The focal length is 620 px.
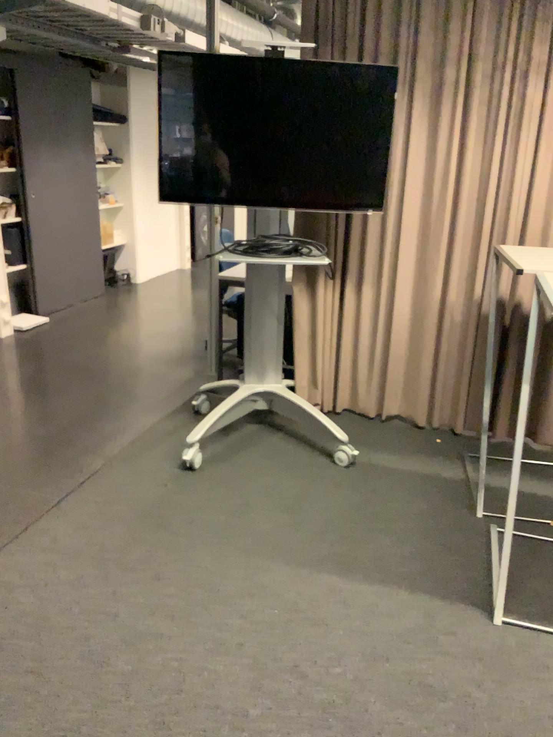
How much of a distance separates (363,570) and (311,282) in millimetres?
1661

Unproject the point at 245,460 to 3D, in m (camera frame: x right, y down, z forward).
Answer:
(-0.15, 0.51, 3.11)

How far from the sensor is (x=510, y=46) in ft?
9.34

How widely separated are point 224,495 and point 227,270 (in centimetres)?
118

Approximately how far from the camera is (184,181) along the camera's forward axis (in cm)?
291

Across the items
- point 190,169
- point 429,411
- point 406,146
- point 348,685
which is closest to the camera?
point 348,685

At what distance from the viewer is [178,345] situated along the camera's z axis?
16.0 feet

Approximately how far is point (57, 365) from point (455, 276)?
9.03ft

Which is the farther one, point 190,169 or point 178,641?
point 190,169

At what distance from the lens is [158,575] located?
2260 mm

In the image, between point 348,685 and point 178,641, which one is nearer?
point 348,685

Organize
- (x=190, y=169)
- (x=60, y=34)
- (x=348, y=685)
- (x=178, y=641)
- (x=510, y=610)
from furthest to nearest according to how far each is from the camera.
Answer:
(x=60, y=34) > (x=190, y=169) > (x=510, y=610) > (x=178, y=641) > (x=348, y=685)

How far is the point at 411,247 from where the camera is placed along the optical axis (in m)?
3.30

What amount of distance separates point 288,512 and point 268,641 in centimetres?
76

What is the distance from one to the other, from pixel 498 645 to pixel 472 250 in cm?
195

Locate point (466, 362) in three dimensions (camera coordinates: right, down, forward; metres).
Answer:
(1.05, 0.01, 3.39)

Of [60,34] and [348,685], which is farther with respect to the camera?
[60,34]

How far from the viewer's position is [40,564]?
2297mm

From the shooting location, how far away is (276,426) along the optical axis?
11.3 feet

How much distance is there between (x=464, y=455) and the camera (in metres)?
3.27

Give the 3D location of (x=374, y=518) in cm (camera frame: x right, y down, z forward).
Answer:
(43, 68, 266)

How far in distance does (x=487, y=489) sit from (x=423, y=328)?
0.97 m

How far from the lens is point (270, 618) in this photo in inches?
81.5
